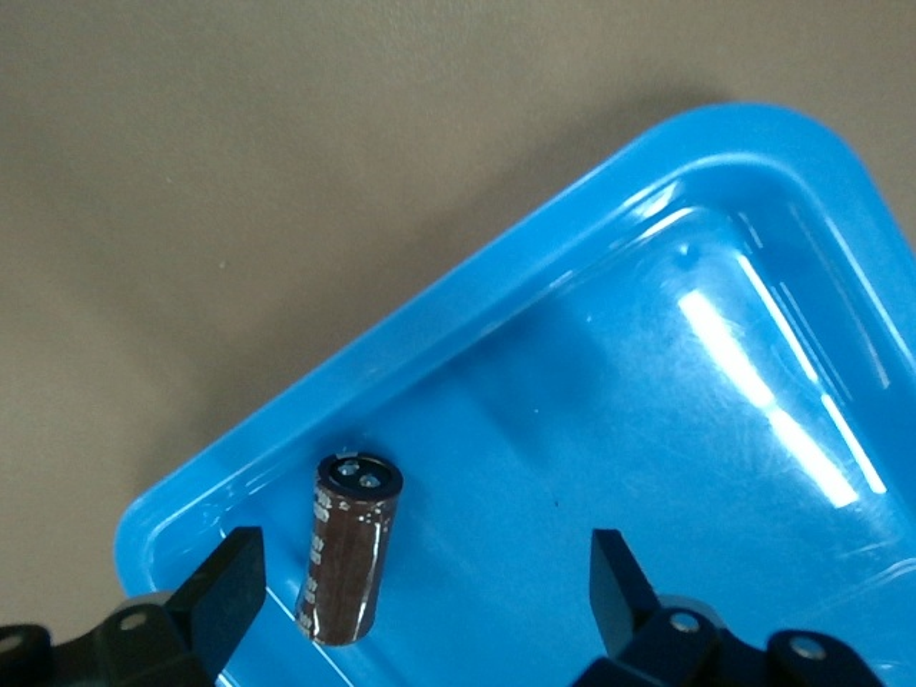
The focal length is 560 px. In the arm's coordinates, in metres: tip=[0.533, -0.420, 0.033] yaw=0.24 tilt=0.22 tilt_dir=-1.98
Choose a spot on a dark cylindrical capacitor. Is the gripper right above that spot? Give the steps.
Dark cylindrical capacitor: at (358, 485)
Where the gripper would land: (447, 497)
Offset right in the image ≈ -0.026 m
Offset up in the image ≈ 0.012 m
Image right, in the arm's axes = (cos(yaw), sin(yaw)) = (cos(0.24), sin(0.24)) = (0.971, 0.238)
Image up, in the arm's axes = (-sin(yaw), cos(yaw)) = (-0.238, 0.971)
Move = offset right × image right + offset up × image up = -0.026 × (0.971, 0.238) + 0.012 × (-0.238, 0.971) = (-0.028, 0.005) m
New position = tip + move = (0.533, -0.420) + (-0.028, 0.005) = (0.505, -0.415) m
Length of the move = √((-0.028)² + 0.005²) = 0.028 m
Lined up (within 0.02 m)? 0.028 ≥ 0.02, so no
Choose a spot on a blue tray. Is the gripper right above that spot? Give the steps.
Blue tray: at (673, 364)
Where the gripper would land: (447, 497)
Offset right in the image ≈ 0.074 m
Offset up in the image ≈ 0.052 m
Image right, in the arm's axes = (cos(yaw), sin(yaw)) = (cos(0.24), sin(0.24)) = (0.971, 0.238)
Image up, in the arm's axes = (-sin(yaw), cos(yaw)) = (-0.238, 0.971)
Move = offset right × image right + offset up × image up = 0.074 × (0.971, 0.238) + 0.052 × (-0.238, 0.971) = (0.059, 0.068) m
New position = tip + move = (0.533, -0.420) + (0.059, 0.068) = (0.592, -0.352) m
Length of the move = √(0.059² + 0.068²) = 0.090 m
Lined up (within 0.02 m)? 0.090 ≥ 0.02, so no
